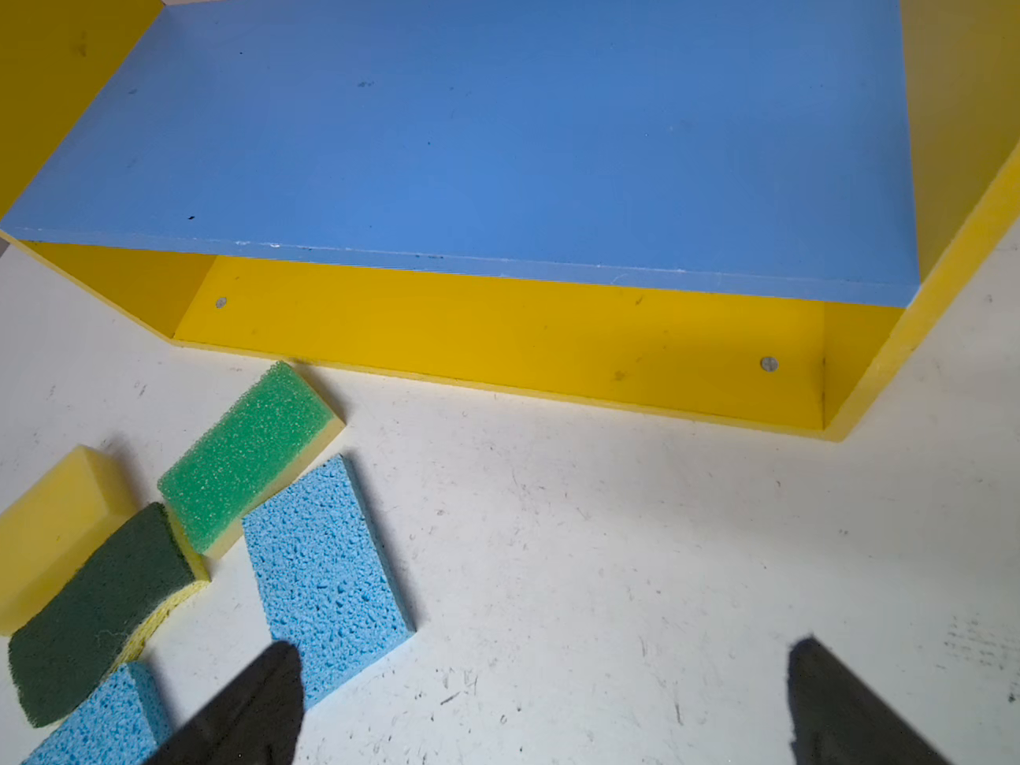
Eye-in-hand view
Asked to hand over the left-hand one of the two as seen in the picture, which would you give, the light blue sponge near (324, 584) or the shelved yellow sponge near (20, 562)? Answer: the shelved yellow sponge
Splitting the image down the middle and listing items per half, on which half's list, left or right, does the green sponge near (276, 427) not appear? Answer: right
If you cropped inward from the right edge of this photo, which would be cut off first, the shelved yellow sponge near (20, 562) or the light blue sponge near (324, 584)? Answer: the light blue sponge
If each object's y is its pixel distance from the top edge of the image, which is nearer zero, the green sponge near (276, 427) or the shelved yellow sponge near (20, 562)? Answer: the green sponge
